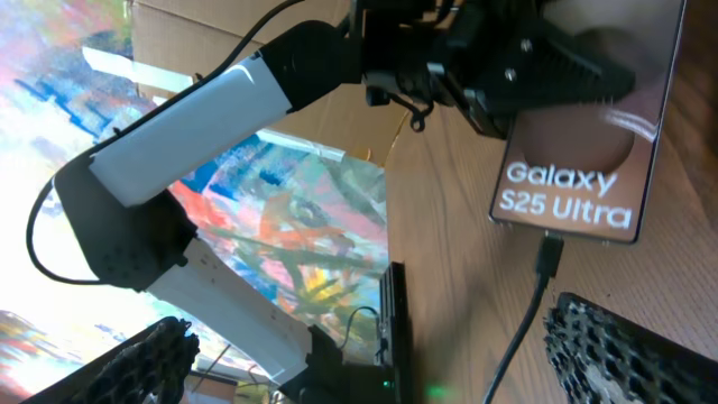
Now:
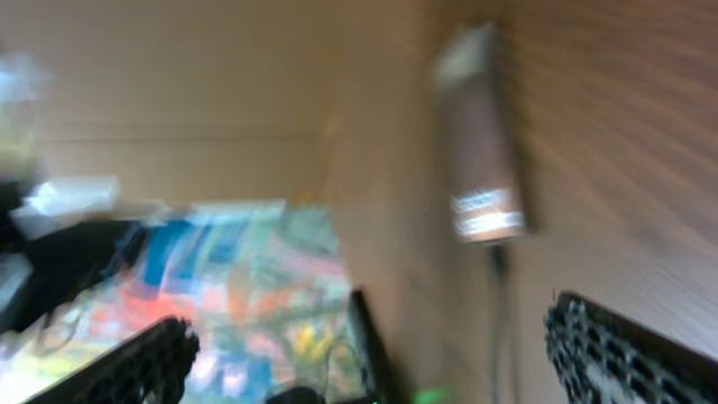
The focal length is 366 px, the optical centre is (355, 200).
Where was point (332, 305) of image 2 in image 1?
[355, 258]
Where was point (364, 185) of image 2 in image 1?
[451, 168]
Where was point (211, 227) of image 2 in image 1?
[274, 145]
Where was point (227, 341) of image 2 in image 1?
[248, 253]
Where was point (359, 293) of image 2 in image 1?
[401, 268]
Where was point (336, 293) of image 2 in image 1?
[362, 249]
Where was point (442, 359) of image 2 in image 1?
[484, 376]
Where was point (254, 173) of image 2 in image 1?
[334, 109]
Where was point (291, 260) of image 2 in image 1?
[334, 204]
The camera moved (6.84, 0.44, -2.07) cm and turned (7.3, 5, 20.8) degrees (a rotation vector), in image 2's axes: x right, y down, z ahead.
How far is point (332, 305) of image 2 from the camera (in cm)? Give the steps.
Match in image 1: (355, 258)
Lens distortion: small
Corrected for the turn = (355, 258) rotated by (-7.3, -5, -20.8) degrees = (353, 308)
Shift in x = 353 - 332 = 21 px
Pixels from centre = 353 - 355 = -2 px
Depth = (focal length * move right - pixels from centre * move ahead) / shift = (366 * 6.84 - (-2) * (-2.07)) / 21 = (2503.44 - 4.14) / 21 = 2499.3 / 21 = 119.0 cm
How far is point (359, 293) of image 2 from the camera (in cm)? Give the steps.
Match in image 1: (401, 268)
Lens distortion: small
Corrected for the turn = (401, 268) rotated by (-7.3, -5, -20.8) degrees = (400, 300)
Shift in x = 400 - 359 = 41 px
Pixels from centre = 400 - 355 = 45 px
Depth = (focal length * move right - pixels from centre * move ahead) / shift = (366 * 6.84 - 45 * (-2.07)) / 41 = (2503.44 - (-93.15)) / 41 = 2596.59 / 41 = 63.3 cm
